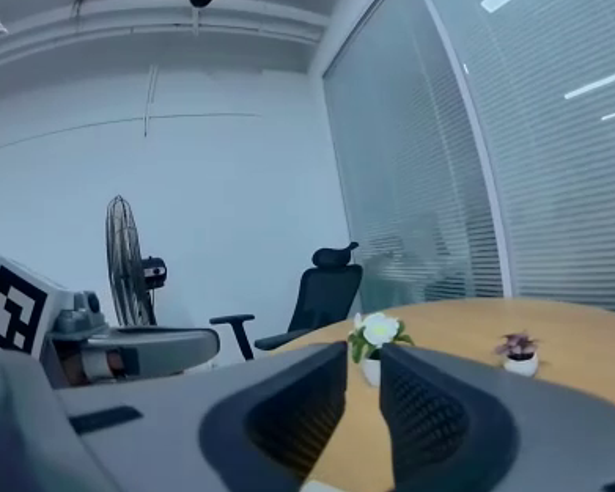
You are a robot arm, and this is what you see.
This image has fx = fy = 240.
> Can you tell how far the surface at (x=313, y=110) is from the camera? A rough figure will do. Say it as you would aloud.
One hundred eighty-eight centimetres.
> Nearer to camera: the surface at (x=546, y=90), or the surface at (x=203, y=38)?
The surface at (x=546, y=90).
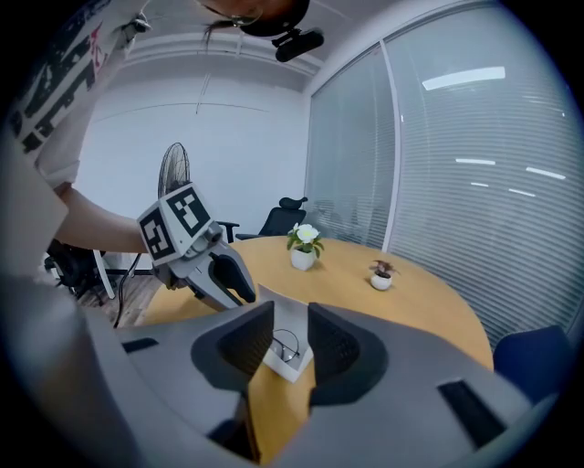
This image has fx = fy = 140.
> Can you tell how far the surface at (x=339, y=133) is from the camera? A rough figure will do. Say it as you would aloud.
One hundred three centimetres.
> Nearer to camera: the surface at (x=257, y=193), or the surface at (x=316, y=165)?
The surface at (x=316, y=165).
